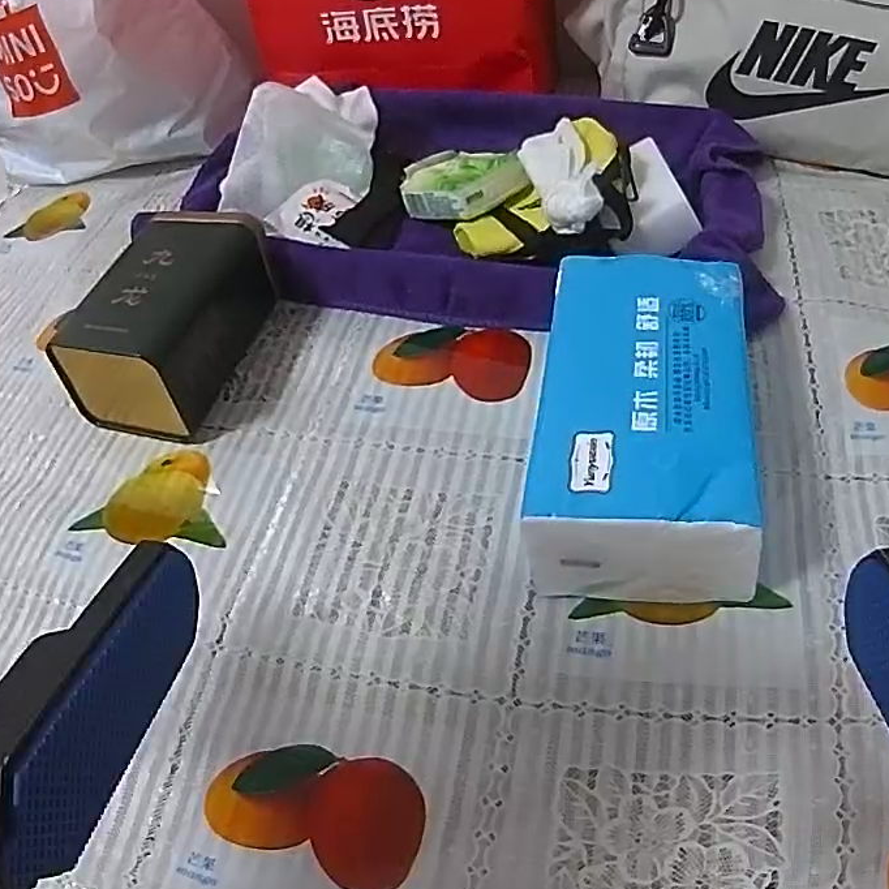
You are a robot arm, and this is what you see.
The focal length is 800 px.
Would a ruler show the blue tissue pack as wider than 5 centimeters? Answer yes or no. Yes
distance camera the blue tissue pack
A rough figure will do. 28 centimeters
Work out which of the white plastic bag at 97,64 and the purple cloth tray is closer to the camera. The purple cloth tray
